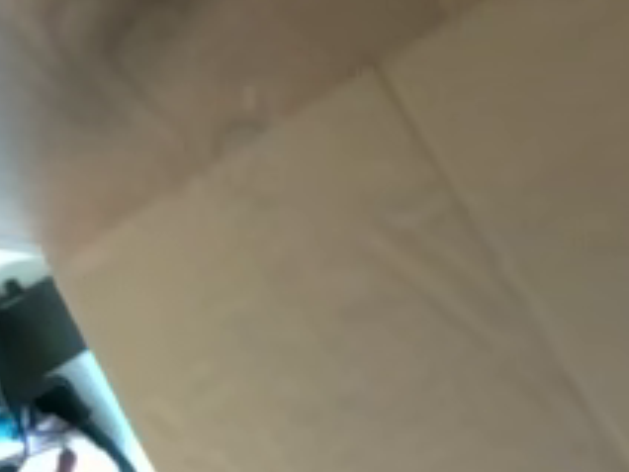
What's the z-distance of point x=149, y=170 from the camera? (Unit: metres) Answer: 0.906 metres
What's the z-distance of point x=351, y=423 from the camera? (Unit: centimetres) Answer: 95.1 centimetres
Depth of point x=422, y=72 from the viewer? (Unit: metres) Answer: 0.958 metres
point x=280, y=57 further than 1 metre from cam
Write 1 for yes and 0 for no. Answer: 0
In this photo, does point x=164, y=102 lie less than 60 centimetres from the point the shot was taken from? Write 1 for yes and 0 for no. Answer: 0
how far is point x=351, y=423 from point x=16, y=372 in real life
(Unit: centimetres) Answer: 274.9 centimetres
